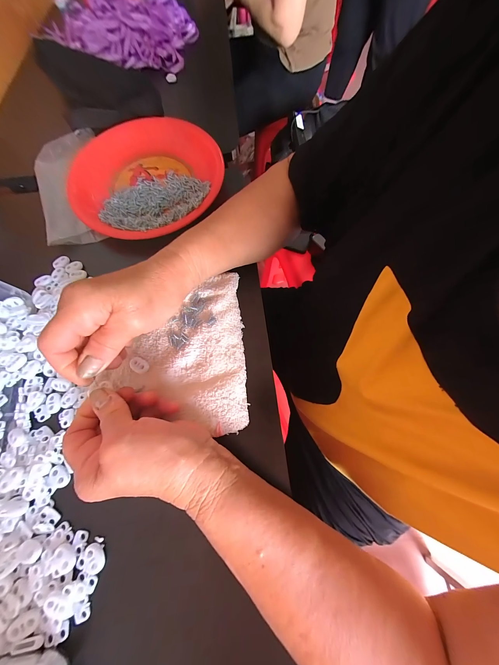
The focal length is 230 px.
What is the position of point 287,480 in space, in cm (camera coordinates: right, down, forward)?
(6.8, 26.4, 41.4)

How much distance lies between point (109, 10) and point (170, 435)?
0.779 meters

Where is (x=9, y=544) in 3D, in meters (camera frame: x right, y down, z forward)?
(-0.219, 0.193, 0.212)

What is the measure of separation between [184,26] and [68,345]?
2.679 feet

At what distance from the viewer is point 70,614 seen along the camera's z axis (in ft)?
0.644

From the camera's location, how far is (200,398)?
0.234m

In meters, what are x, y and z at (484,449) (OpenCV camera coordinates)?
(0.132, 0.065, 0.130)

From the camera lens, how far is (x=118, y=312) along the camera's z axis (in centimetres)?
17.1

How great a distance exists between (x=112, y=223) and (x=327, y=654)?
0.467m

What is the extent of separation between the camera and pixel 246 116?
3.183ft

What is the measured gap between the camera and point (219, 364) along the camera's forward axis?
24.8cm

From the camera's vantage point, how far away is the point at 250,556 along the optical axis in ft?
0.508

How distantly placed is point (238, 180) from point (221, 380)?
1506 mm

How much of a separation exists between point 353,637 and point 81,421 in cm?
23.8

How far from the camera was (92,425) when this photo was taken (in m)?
0.198

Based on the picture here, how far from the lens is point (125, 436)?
0.531 ft

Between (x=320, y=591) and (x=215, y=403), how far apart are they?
0.489ft

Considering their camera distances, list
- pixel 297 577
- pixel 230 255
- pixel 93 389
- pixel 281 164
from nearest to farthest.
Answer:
pixel 297 577, pixel 93 389, pixel 230 255, pixel 281 164

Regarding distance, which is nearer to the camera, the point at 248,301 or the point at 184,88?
the point at 248,301

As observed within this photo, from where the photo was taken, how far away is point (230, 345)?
259mm

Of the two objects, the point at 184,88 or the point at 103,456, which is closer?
the point at 103,456

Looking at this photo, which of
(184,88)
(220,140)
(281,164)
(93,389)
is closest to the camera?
(93,389)

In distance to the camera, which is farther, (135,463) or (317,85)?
(317,85)
